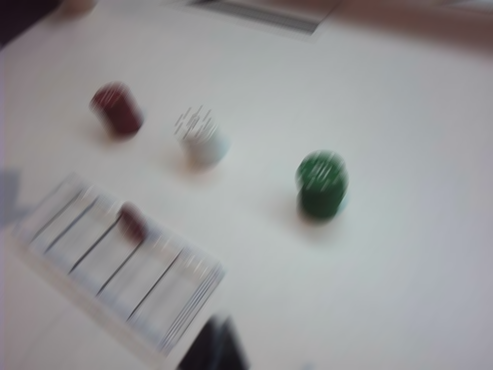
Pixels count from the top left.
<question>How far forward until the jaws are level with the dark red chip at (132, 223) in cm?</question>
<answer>20.2</answer>
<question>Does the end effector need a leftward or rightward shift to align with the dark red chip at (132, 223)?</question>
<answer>left</answer>
